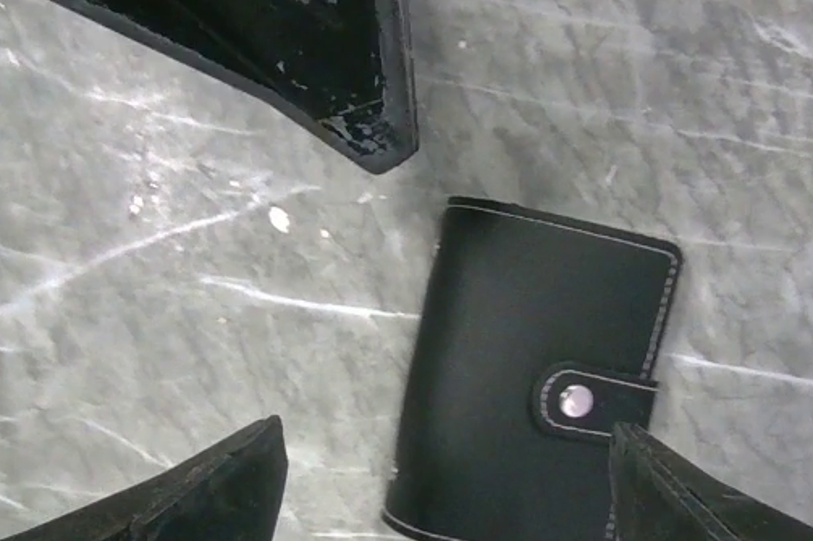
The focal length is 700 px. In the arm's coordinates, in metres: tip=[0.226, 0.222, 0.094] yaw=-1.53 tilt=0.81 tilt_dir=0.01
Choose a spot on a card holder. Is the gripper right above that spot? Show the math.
Card holder: pixel (524, 388)
Spot straight below the gripper: (446, 402)
Offset right in the image ≈ 0.023 m
Offset up in the image ≈ 0.004 m
Image right, in the arm's axes = (cos(yaw), sin(yaw)) = (cos(-1.53), sin(-1.53)) = (0.041, -0.999)
Image up, in the arm's axes = (-sin(yaw), cos(yaw)) = (0.999, 0.041)
Move = offset right · image right + offset up · image up = 0.023 · (0.041, -0.999) + 0.004 · (0.999, 0.041) = (0.005, -0.023) m
Goal = tip + move = (0.226, 0.222) + (0.005, -0.023) = (0.231, 0.199) m
Length of the move = √(0.005² + (-0.023)²) = 0.024 m
Lined up (within 0.02 m)? 0.024 ≥ 0.02, so no
